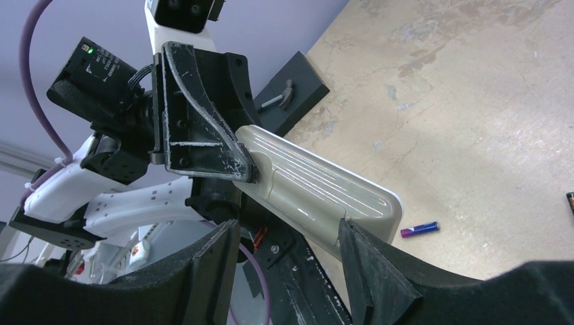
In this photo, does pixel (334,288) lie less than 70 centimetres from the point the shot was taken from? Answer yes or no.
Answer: Yes
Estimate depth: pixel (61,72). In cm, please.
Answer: 24.9 centimetres, roughly.
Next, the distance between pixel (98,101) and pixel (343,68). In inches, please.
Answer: My estimate is 16.9 inches.
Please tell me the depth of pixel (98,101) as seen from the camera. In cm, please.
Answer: 26.3 centimetres or so.
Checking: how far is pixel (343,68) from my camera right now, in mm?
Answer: Around 566 millimetres.
